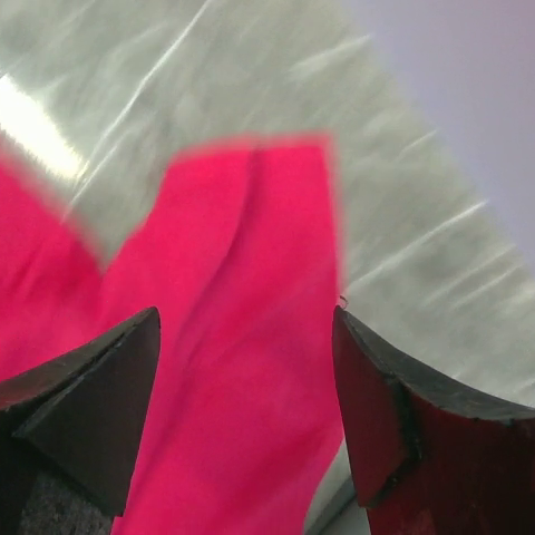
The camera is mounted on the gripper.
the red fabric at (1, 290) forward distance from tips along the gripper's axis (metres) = 0.061
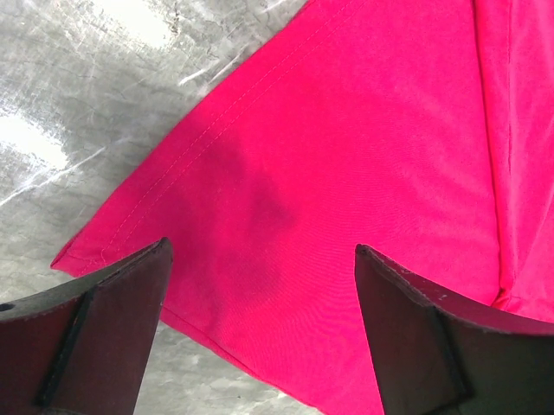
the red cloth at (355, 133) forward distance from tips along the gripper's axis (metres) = 0.097
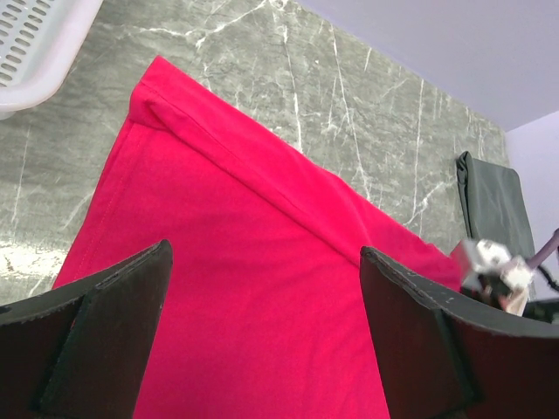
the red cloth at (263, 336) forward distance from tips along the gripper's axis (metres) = 0.044
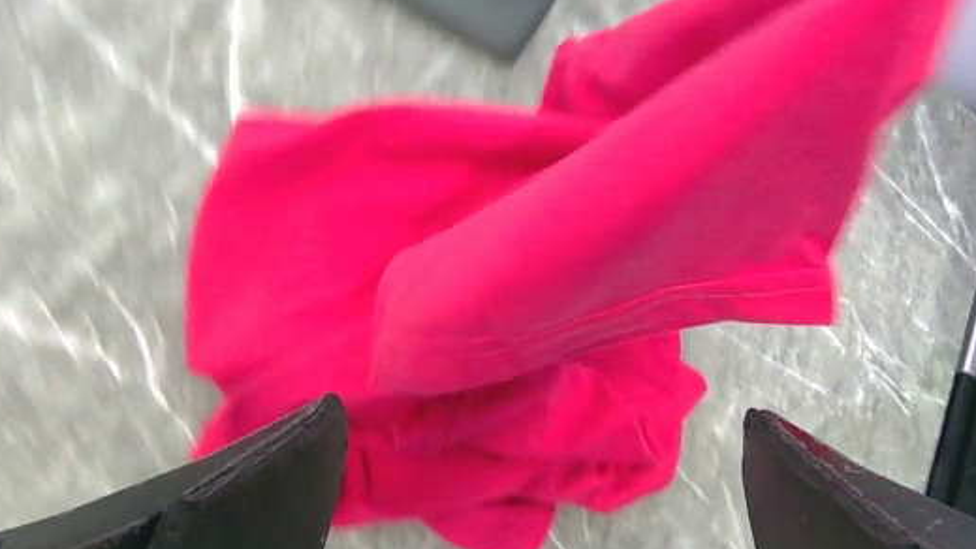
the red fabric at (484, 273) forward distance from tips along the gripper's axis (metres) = 0.046
